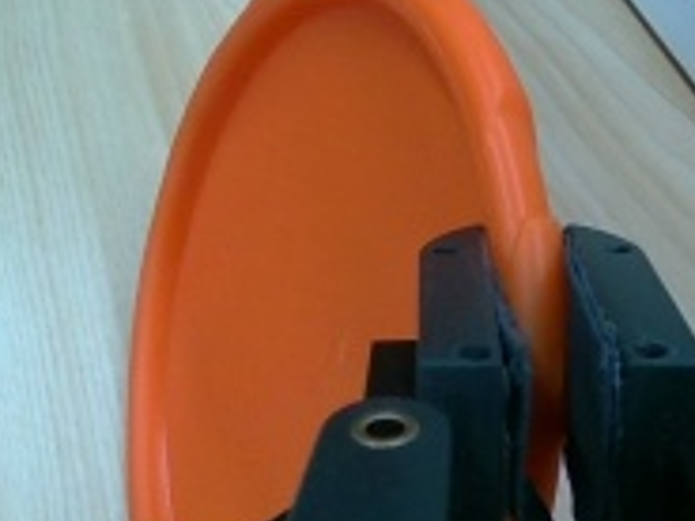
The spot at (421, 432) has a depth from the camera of 7.0 centimeters.
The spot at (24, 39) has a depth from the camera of 29.6 centimeters.
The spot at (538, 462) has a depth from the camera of 9.0 centimeters.
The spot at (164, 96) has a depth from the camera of 27.9 centimeters.
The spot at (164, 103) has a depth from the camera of 27.7 centimeters.
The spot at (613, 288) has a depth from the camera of 8.7 centimeters.
